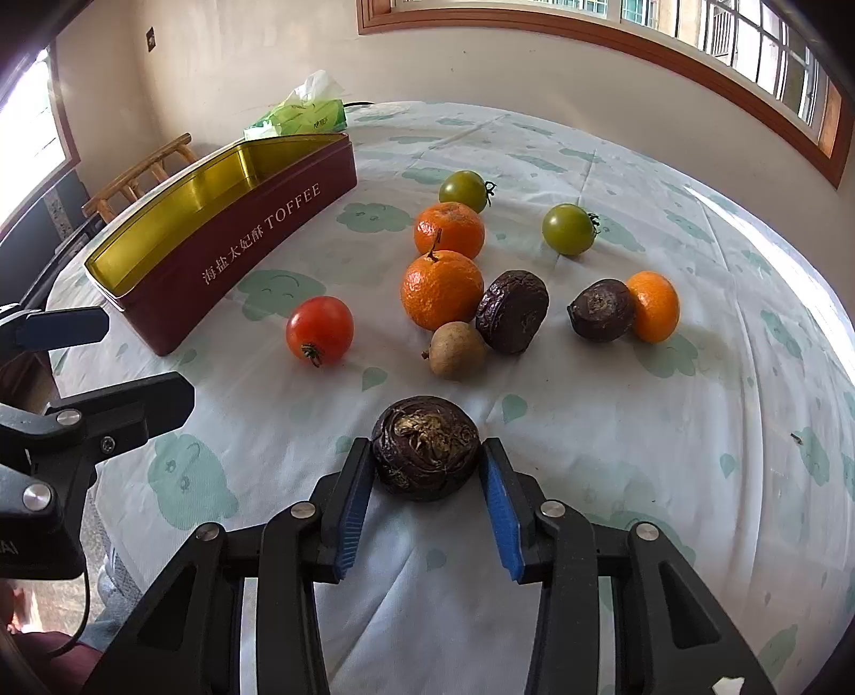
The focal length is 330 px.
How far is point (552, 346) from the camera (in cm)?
15.8
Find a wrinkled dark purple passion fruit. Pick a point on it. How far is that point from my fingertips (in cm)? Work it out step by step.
Where the fingertips would meet: pixel (428, 454), depth ≈ 12.9 cm
Wrinkled dark purple passion fruit: pixel (425, 447), depth ≈ 10.5 cm
Forward = object depth - fingertip depth = 10.5 - 12.9 = -2.4 cm
Right of the fingertips ≈ -0.1 cm
Down from the fingertips ≈ -0.9 cm
Total distance = √(forward² + right² + down²) = √((-2.4)² + (-0.1)² + (-0.9)²) = 2.6 cm
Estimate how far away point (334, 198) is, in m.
0.251
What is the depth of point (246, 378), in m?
0.151
